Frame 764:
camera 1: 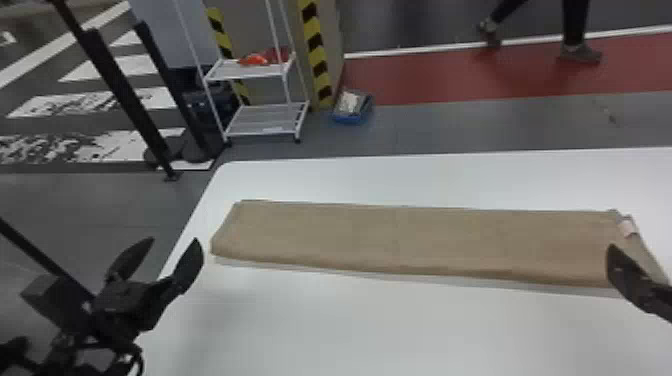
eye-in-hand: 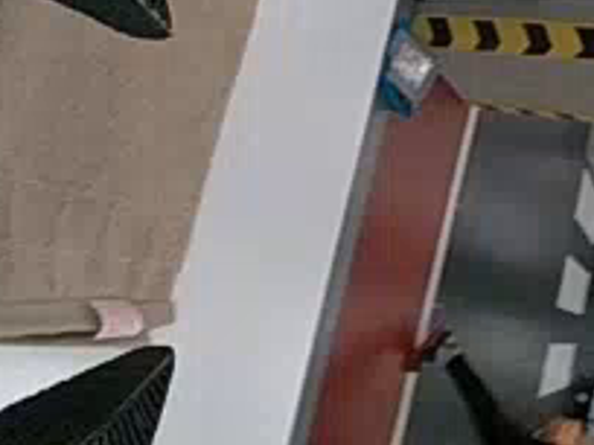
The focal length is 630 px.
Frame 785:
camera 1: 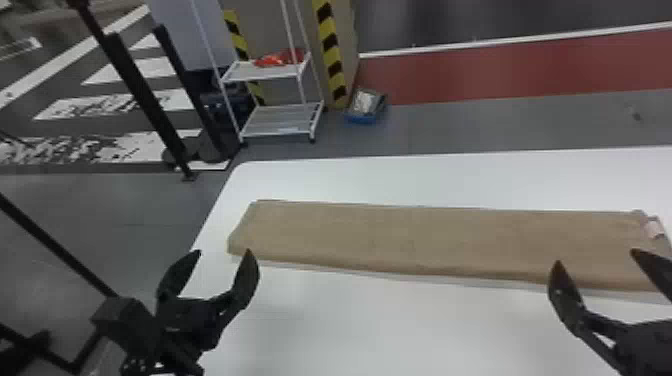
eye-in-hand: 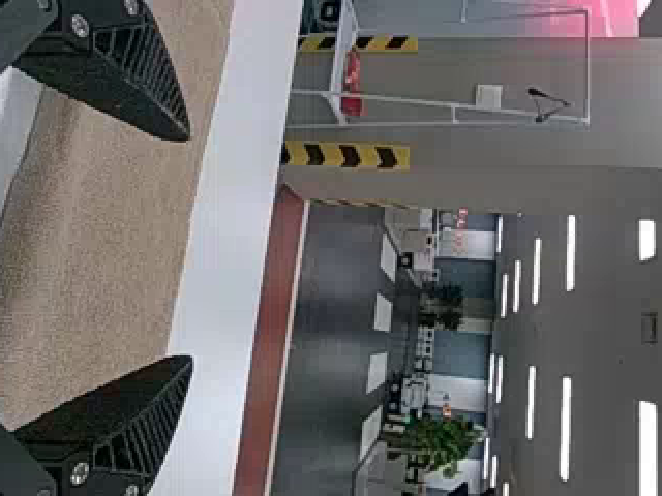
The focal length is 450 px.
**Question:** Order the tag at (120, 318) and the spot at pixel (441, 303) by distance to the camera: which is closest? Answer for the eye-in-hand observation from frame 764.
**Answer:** Checking the tag at (120, 318) against the spot at pixel (441, 303), the one with less depth is the tag at (120, 318).

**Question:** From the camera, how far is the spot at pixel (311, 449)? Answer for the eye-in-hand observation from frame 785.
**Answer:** The spot at pixel (311, 449) lies at roughly 3.84m from the camera.

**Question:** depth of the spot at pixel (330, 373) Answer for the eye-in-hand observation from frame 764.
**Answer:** The camera is separated from the spot at pixel (330, 373) by 2.33m.

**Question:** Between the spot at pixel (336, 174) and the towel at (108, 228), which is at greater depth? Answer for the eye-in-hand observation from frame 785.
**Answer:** Between the spot at pixel (336, 174) and the towel at (108, 228), the greater distance from the camera belongs to the spot at pixel (336, 174).

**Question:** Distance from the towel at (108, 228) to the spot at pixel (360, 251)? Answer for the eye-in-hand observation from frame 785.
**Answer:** The distance from the spot at pixel (360, 251) to the towel at (108, 228) is 4.92m.

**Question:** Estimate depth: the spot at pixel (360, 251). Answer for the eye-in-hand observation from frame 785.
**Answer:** The range from the camera to the spot at pixel (360, 251) is 5.22m.

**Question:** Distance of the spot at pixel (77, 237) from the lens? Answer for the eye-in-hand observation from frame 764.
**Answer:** The camera depth at the spot at pixel (77, 237) is 0.34m.

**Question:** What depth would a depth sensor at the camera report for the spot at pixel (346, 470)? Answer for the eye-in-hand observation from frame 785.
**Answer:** Looking through the camera, the spot at pixel (346, 470) is about 5.34m away.

